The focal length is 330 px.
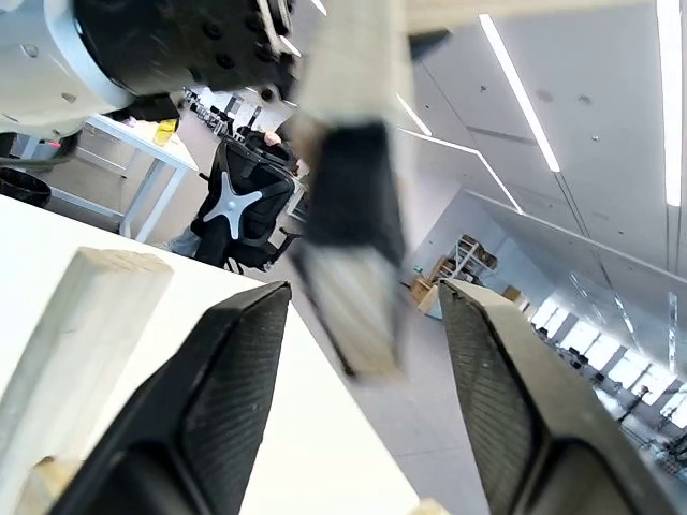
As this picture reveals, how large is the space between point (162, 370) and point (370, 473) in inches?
20.60

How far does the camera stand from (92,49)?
13.7cm

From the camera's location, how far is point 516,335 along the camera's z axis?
0.06 m

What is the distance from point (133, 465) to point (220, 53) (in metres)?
0.15

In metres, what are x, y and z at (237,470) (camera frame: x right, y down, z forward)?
(-0.026, 0.044, 0.072)

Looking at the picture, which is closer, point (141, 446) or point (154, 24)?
point (141, 446)

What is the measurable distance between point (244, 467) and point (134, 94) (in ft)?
0.57

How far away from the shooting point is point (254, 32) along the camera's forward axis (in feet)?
0.43

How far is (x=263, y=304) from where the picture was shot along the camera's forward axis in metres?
0.08

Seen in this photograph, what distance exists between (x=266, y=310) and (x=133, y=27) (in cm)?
14.0

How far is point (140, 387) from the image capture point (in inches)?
2.40

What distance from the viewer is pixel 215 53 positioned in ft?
0.45

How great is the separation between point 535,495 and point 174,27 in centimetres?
18.8

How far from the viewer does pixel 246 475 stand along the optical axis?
0.08 metres

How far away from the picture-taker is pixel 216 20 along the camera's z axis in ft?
0.43

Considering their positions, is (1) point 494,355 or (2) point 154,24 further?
(2) point 154,24

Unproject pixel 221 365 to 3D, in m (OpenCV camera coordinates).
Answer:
(-0.026, 0.018, 0.063)

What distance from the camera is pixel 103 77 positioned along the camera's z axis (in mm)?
147

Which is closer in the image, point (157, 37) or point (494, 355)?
point (494, 355)

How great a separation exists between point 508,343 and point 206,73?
6.34 inches

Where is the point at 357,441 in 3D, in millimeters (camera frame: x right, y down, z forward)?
(1, 283, 546)
